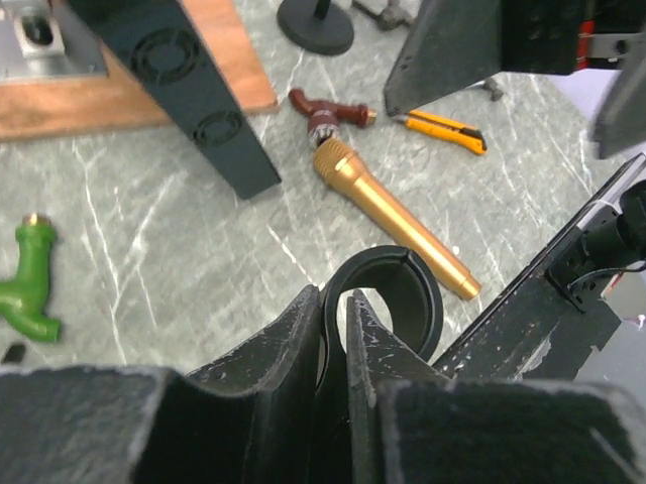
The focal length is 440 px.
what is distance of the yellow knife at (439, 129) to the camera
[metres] 0.571
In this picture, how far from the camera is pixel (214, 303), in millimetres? 404
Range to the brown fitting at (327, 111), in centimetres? 51.1
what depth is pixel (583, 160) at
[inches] 26.1
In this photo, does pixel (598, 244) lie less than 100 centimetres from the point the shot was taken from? yes
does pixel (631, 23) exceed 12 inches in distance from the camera no
